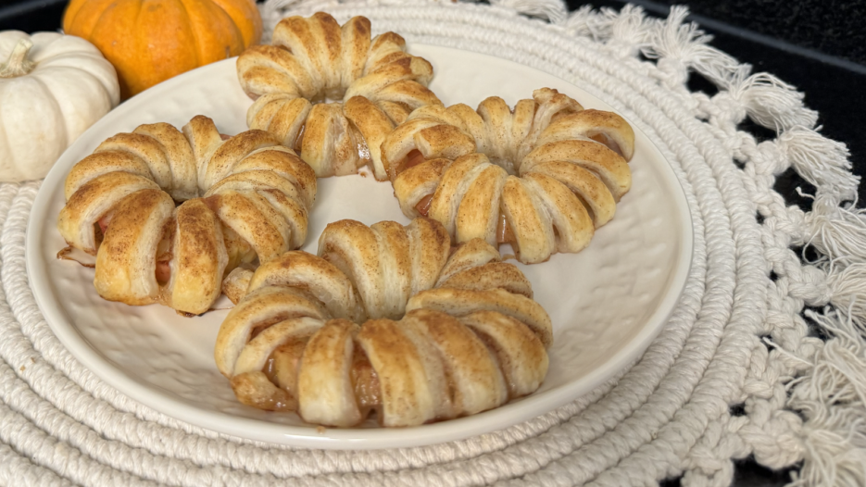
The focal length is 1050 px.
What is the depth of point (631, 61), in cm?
47.4
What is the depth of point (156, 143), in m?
0.377
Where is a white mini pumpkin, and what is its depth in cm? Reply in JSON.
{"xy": [13, 102], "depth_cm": 40.0}
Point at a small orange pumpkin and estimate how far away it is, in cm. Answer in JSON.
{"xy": [165, 9], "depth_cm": 45.6}
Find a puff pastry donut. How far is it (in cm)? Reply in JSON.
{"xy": [385, 330], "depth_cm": 29.6}
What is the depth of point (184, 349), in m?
0.332
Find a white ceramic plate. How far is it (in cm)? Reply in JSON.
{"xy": [568, 285], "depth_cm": 35.1}
